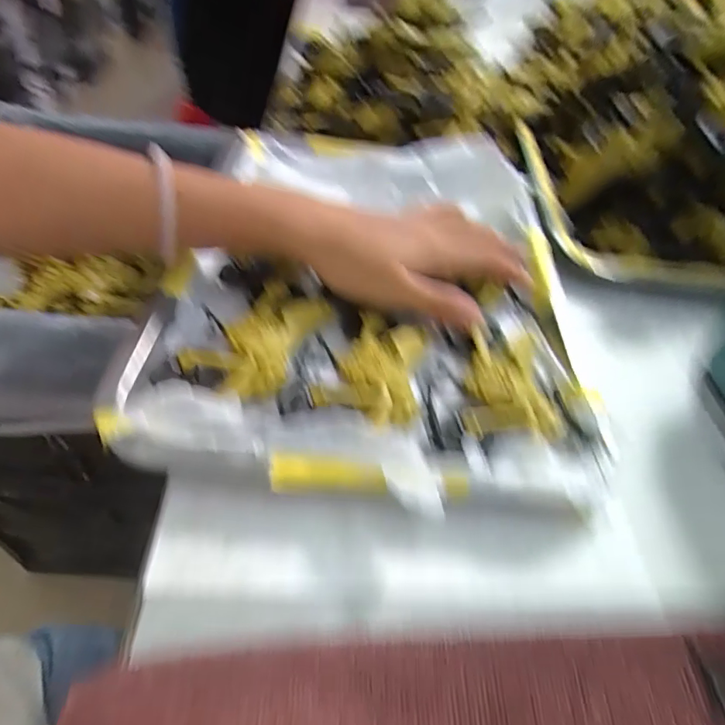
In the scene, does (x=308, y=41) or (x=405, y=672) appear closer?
(x=405, y=672)

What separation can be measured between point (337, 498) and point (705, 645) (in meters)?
0.166

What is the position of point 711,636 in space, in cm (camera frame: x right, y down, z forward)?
(14.8, 11.6, 21.2)

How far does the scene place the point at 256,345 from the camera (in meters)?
0.275

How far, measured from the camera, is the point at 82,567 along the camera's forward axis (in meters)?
0.852

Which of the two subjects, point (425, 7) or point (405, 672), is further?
point (425, 7)

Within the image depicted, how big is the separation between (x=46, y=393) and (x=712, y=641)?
19.96 inches

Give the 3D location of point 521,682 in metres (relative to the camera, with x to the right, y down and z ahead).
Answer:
(0.062, 0.125, 0.195)

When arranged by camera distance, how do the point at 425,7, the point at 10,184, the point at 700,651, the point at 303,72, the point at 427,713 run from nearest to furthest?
the point at 427,713 < the point at 700,651 < the point at 10,184 < the point at 425,7 < the point at 303,72

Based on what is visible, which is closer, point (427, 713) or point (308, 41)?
point (427, 713)

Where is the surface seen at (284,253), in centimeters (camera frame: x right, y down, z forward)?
(-4.8, -6.7, 30.5)

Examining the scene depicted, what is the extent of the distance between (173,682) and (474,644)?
0.117 m

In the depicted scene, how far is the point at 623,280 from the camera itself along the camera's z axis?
0.369m

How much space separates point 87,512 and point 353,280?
24.10 inches

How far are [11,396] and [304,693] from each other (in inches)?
16.34

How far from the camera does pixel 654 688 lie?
0.196 metres

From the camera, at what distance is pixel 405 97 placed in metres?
0.467

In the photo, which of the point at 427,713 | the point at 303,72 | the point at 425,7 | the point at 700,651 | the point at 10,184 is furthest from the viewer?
the point at 303,72

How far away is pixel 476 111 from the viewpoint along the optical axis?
0.440 metres

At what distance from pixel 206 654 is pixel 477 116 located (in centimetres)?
45.3

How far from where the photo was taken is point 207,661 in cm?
19.0

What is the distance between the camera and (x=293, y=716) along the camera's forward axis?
181mm

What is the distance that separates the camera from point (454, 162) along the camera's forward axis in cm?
40.6
